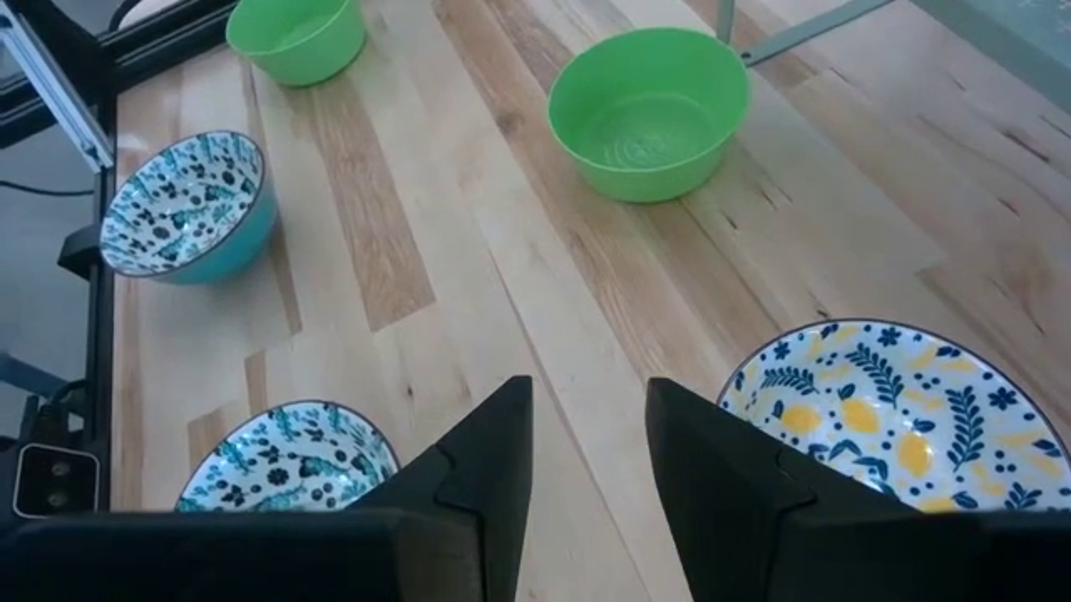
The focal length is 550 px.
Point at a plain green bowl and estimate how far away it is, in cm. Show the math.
Location: (322, 32)
Endpoints: (230, 43), (362, 43)
Apparent size = 362 - 230 = 132 px
Real size ≈ 11.2 cm
Depth = focal length · real size / apparent size = 550 · 11.2 / 132 = 46.7 cm
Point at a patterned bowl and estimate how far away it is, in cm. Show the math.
Location: (191, 216)
Endpoints: (101, 237), (271, 189)
Apparent size = √((271 - 101)² + (237 - 189)²) = 177 px
Real size ≈ 11.9 cm
Depth = focal length · real size / apparent size = 550 · 11.9 / 177 = 37.0 cm
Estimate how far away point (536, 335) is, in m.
0.315
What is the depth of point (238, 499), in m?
0.271
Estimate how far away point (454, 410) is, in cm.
30.5
